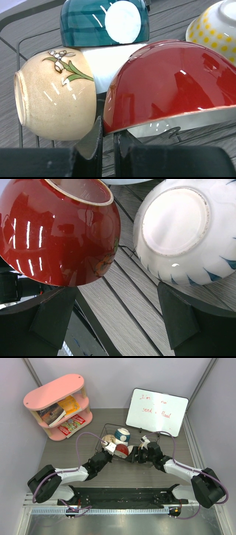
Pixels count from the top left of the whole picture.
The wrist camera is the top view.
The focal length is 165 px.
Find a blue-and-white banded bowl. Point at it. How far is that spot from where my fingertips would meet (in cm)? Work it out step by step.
Where the fingertips would meet: at (110, 121), depth ~ 14.9 cm
Blue-and-white banded bowl: at (88, 24), depth ~ 17.1 cm
Forward = object depth - fingertip depth = 17.1 - 14.9 = 2.2 cm
Right of the fingertips ~ -2.3 cm
Down from the fingertips ~ -9.8 cm
Straight-line distance = sqrt(forward**2 + right**2 + down**2) = sqrt(2.2**2 + (-2.3)**2 + (-9.8)**2) = 10.3 cm
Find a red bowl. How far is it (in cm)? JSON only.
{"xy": [176, 84], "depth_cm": 9.8}
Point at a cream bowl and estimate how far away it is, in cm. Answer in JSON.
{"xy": [59, 104], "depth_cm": 15.8}
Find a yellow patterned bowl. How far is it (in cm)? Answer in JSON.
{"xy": [218, 29], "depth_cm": 22.3}
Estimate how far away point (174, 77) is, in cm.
10.0
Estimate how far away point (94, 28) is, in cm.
17.1
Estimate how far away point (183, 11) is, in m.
0.350
